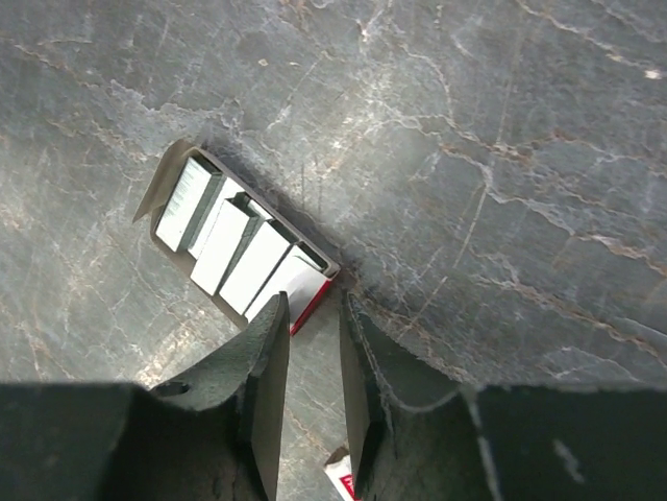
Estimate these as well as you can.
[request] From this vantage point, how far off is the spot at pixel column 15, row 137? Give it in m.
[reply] 0.223 meters.
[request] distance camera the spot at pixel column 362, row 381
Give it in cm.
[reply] 8.6 centimeters.
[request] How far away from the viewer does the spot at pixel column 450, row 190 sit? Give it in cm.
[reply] 13.8 centimeters.
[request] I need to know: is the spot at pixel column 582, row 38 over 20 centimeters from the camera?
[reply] No.
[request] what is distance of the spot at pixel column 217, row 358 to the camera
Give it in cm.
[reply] 9.0 centimeters.
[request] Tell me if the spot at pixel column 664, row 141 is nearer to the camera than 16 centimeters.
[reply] Yes.
